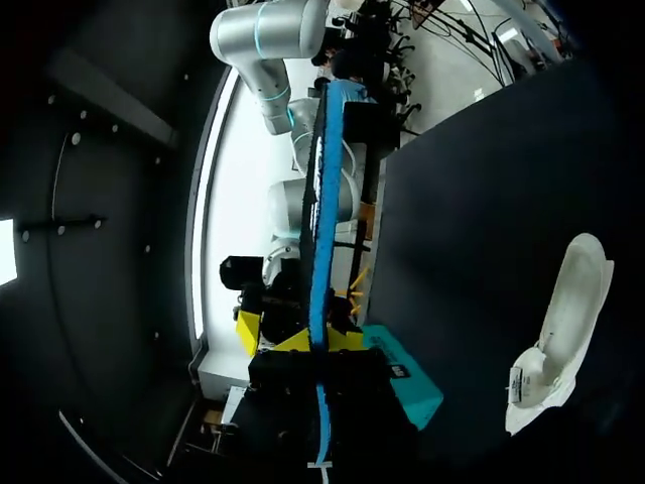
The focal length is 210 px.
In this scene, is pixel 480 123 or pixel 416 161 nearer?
pixel 480 123

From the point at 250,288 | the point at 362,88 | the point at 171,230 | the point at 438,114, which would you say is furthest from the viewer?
the point at 171,230

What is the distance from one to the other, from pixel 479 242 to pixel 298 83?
381.3 cm

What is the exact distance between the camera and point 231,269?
6.854 ft

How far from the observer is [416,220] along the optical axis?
1.993 ft

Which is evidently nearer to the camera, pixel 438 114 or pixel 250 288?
pixel 250 288

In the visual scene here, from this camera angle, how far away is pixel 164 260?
8.613 ft

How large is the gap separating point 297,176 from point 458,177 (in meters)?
2.866

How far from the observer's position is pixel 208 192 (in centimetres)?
285.4

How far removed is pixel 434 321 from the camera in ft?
1.494

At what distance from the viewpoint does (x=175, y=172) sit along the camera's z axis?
2.513 m

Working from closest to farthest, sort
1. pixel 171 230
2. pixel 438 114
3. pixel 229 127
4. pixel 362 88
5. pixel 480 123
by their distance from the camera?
pixel 480 123
pixel 438 114
pixel 362 88
pixel 171 230
pixel 229 127

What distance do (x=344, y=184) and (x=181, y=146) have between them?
10.876 feet

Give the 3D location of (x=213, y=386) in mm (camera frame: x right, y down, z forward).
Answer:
(-1820, 2360, 2694)

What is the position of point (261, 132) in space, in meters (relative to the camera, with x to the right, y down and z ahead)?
(-0.933, -1.803, 2.920)

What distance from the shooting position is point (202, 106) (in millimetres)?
2421

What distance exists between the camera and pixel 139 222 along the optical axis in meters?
2.188

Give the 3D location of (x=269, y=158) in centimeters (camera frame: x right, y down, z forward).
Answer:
(-77.9, -134.4, 298.6)

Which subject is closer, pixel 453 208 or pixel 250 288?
pixel 250 288

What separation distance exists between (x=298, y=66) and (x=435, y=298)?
4152mm

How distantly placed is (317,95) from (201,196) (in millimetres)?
2290

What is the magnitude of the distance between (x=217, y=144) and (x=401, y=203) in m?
3.202

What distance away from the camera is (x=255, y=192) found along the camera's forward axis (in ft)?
9.915
